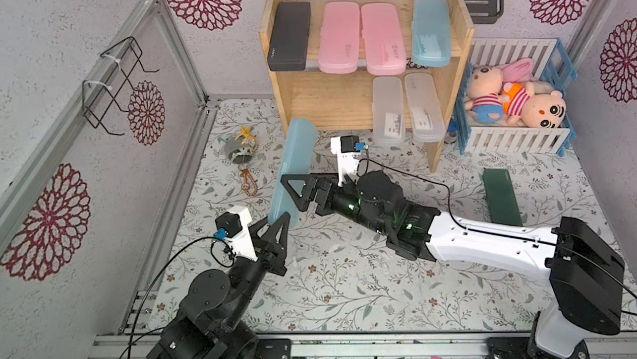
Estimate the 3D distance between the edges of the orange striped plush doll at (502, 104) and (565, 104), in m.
0.160
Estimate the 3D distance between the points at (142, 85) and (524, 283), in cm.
106.1
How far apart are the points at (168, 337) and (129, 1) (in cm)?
77.3
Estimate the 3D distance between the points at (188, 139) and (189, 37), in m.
0.322
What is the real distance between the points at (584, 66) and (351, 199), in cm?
90.4
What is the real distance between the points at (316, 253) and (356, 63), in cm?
48.6
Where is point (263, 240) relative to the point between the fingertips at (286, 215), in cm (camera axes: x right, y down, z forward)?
-2.5, 2.6, -7.0
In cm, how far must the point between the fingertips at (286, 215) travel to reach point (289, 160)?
10.5
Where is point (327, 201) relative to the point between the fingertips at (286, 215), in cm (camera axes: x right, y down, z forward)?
8.3, -3.8, -6.0
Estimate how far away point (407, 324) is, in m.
0.802
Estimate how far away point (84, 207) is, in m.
0.756
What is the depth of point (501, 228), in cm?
51.8
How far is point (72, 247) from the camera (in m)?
0.722
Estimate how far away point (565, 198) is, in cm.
99.3
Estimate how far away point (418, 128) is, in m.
0.864
